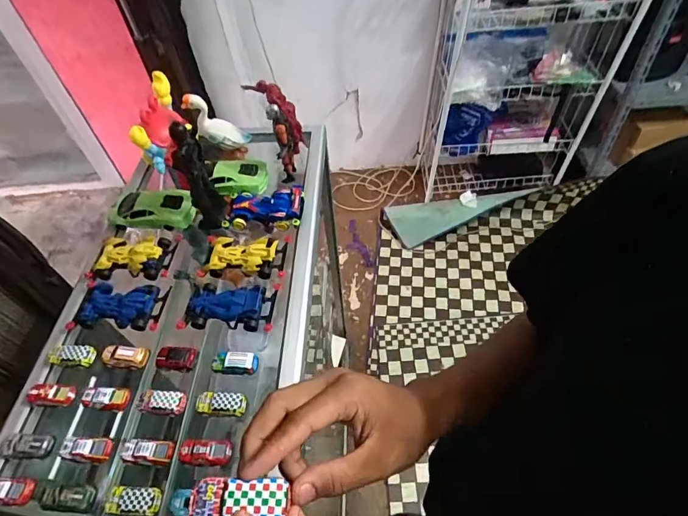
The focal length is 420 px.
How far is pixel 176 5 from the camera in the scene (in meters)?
1.623

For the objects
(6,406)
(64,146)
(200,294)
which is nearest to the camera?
(200,294)

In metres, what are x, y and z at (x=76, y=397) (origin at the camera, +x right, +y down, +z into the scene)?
(-0.368, 0.192, 0.575)

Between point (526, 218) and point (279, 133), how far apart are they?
5.910 feet

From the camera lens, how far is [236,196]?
789 millimetres

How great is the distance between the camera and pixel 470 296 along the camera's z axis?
1.940 m

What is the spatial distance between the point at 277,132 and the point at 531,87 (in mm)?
1417

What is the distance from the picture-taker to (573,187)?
2.047m

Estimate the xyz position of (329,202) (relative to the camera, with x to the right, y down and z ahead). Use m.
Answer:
(-0.044, -0.164, 1.231)

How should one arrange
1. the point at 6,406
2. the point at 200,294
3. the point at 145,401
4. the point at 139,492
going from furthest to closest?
1. the point at 6,406
2. the point at 200,294
3. the point at 145,401
4. the point at 139,492

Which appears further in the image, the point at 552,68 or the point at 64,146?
the point at 64,146

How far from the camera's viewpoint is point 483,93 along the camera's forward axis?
180.7 cm

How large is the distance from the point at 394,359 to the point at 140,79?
1.858m

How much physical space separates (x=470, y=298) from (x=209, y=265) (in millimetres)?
1486

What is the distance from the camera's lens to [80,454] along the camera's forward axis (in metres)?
0.512

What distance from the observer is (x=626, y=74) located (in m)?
1.695

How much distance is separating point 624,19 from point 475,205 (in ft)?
2.991

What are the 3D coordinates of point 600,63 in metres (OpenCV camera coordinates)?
(1.086, -0.823, 1.770)

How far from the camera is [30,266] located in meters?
0.840

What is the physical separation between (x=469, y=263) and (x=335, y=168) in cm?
98.2

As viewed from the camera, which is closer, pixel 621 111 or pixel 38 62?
pixel 621 111

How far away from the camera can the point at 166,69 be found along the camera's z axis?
5.443 feet
